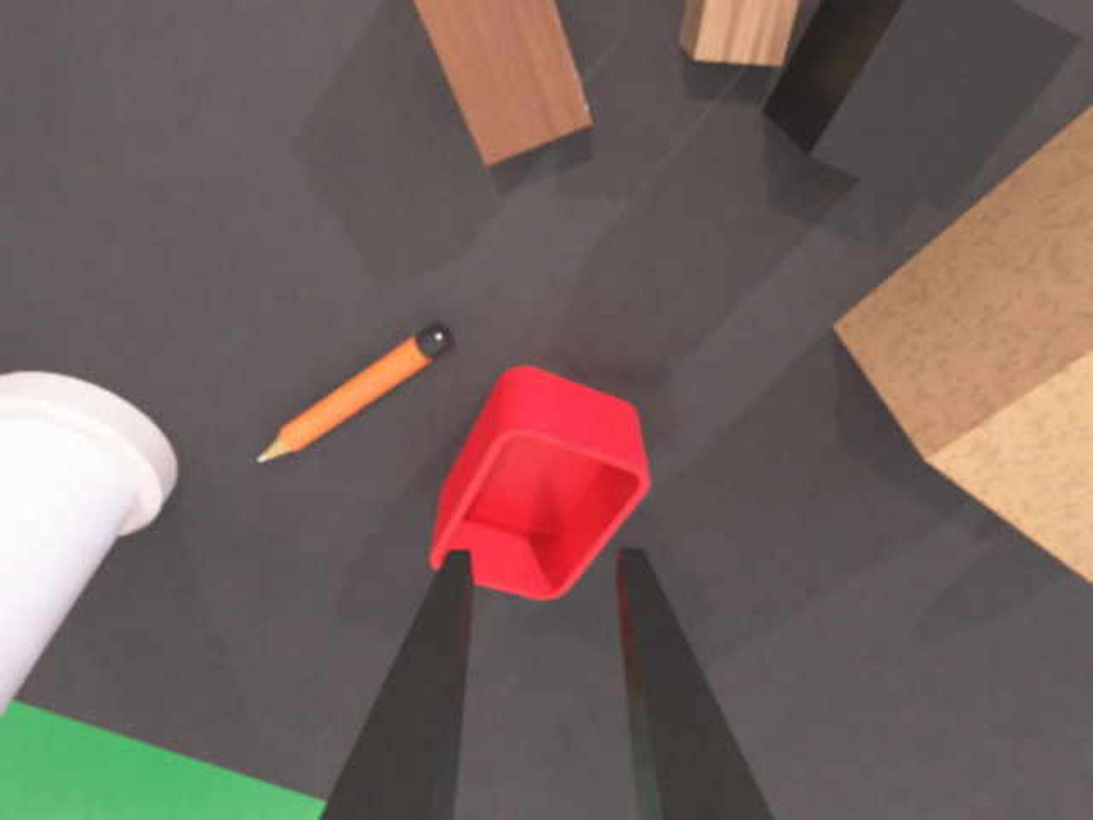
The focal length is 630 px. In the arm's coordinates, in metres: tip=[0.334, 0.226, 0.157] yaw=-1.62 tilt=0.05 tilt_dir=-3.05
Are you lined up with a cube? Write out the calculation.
Cube: pixel (738, 29)
Where the gripper would land: (541, 213)
Gap right in the picture ≈ 0.056 m
Gap up in the picture ≈ 0.062 m
Picture right, in the arm's axes = (cos(yaw), sin(yaw)) = (cos(-1.62), sin(-1.62)) = (-0.049, -0.999)
Picture up, in the arm's axes = (-sin(yaw), cos(yaw)) = (0.999, -0.049)
Move = gap right * picture right + gap up * picture up = 0.056 * (-0.049, -0.999) + 0.062 * (0.999, -0.049) = (0.059, -0.059) m
New position = tip + move = (0.334, 0.226) + (0.059, -0.059) = (0.393, 0.167) m
Length of the move = sqrt(0.059^2 + (-0.059)^2) = 0.083 m
Lined up (within 0.02 m)? 0.083 >= 0.02, so no
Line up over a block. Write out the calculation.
Block: pixel (508, 72)
Where the gripper would land: (541, 213)
Gap right in the picture ≈ -0.009 m
Gap up in the picture ≈ 0.052 m
Picture right, in the arm's axes = (cos(yaw), sin(yaw)) = (cos(-1.62), sin(-1.62)) = (-0.049, -0.999)
Picture up, in the arm's axes = (-sin(yaw), cos(yaw)) = (0.999, -0.049)
Move = gap right * picture right + gap up * picture up = -0.009 * (-0.049, -0.999) + 0.052 * (0.999, -0.049) = (0.052, 0.006) m
New position = tip + move = (0.334, 0.226) + (0.052, 0.006) = (0.386, 0.232) m
Length of the move = sqrt(0.052^2 + 0.006^2) = 0.052 m
Lined up before moving (within 0.02 m)? 0.052 >= 0.02, so no
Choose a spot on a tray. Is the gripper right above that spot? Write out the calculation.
Tray: pixel (540, 484)
Where the gripper would land: (541, 213)
Gap right in the picture ≈ -0.001 m
Gap up in the picture ≈ -0.139 m
Picture right, in the arm's axes = (cos(yaw), sin(yaw)) = (cos(-1.62), sin(-1.62)) = (-0.049, -0.999)
Picture up, in the arm's axes = (-sin(yaw), cos(yaw)) = (0.999, -0.049)
Move = gap right * picture right + gap up * picture up = -0.001 * (-0.049, -0.999) + (-0.139) * (0.999, -0.049) = (-0.139, 0.008) m
New position = tip + move = (0.334, 0.226) + (-0.139, 0.008) = (0.195, 0.234) m
Length of the move = sqrt((-0.139)^2 + 0.008^2) = 0.139 m
Lined up (within 0.02 m)? 0.139 >= 0.02, so no
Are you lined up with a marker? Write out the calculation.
Marker: pixel (362, 388)
Where the gripper would land: (541, 213)
Gap right in the picture ≈ -0.076 m
Gap up in the picture ≈ -0.071 m
Picture right, in the arm's axes = (cos(yaw), sin(yaw)) = (cos(-1.62), sin(-1.62)) = (-0.049, -0.999)
Picture up, in the arm's axes = (-sin(yaw), cos(yaw)) = (0.999, -0.049)
Move = gap right * picture right + gap up * picture up = -0.076 * (-0.049, -0.999) + (-0.071) * (0.999, -0.049) = (-0.067, 0.079) m
New position = tip + move = (0.334, 0.226) + (-0.067, 0.079) = (0.267, 0.305) m
Length of the move = sqrt((-0.067)^2 + 0.079^2) = 0.104 m
Lined up (within 0.02 m)? 0.104 >= 0.02, so no
